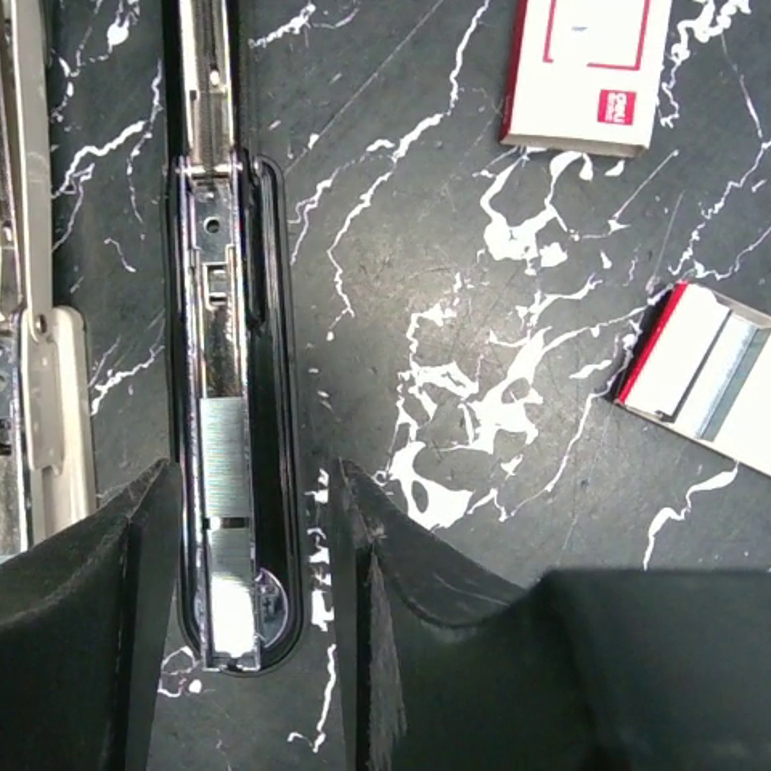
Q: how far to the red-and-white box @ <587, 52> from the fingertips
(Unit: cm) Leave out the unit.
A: 15.0
